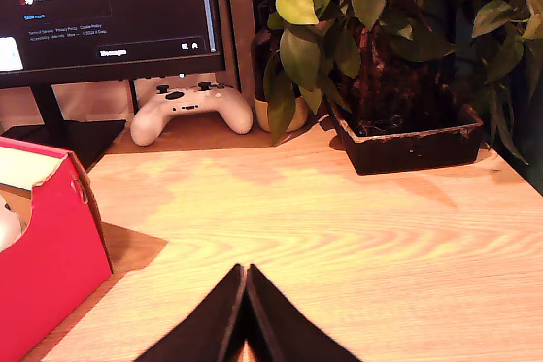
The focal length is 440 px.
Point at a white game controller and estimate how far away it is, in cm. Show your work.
Pixel: (207, 98)
Opposite edges: (134, 117), (248, 104)
Apparent size = √((248 − 134)² + (117 − 104)²) = 115 px
Actual size ≈ 14.9 cm
Depth = focal length × actual size ÷ apparent size = 440 × 14.9 ÷ 115 = 57.0 cm
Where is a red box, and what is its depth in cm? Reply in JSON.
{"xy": [4, 308], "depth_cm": 28.4}
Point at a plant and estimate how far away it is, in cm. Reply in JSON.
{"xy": [364, 18], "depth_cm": 35.7}
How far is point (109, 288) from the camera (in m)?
0.35
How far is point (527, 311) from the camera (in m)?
0.28
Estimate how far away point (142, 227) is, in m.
0.41
